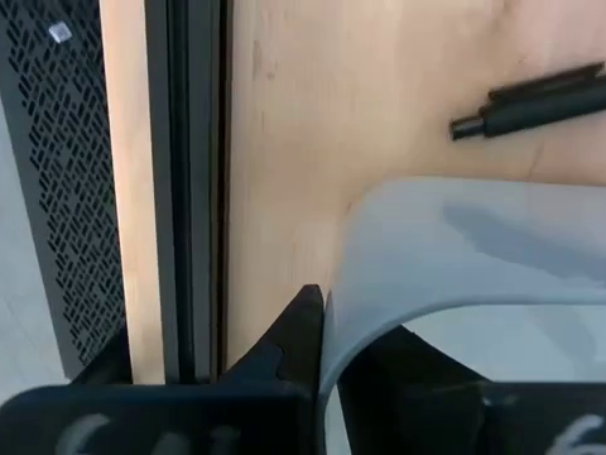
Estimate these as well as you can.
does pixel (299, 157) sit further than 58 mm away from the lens Yes
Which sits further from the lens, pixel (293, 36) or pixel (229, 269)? My answer is pixel (229, 269).
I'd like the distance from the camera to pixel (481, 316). Its depth is about 142 mm.
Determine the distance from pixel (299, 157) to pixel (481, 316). That's roughly 82 mm.
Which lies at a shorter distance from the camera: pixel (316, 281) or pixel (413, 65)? Pixel (413, 65) is nearer the lens.
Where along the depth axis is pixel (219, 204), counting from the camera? It's 142 mm away.
